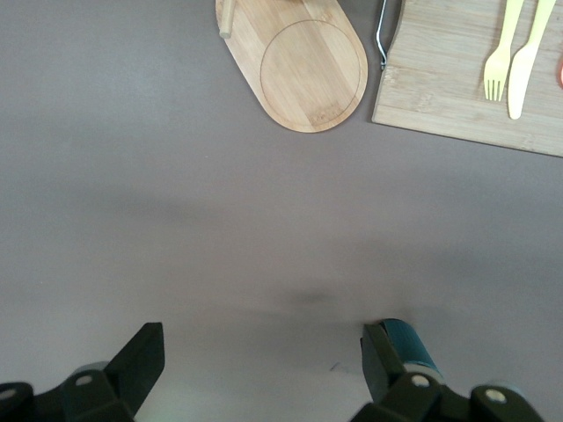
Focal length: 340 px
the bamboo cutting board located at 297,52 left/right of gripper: right
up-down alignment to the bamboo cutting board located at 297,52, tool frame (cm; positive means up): +23
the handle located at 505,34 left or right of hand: right
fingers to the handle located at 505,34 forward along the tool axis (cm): 23
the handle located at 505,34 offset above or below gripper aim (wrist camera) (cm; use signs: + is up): +24
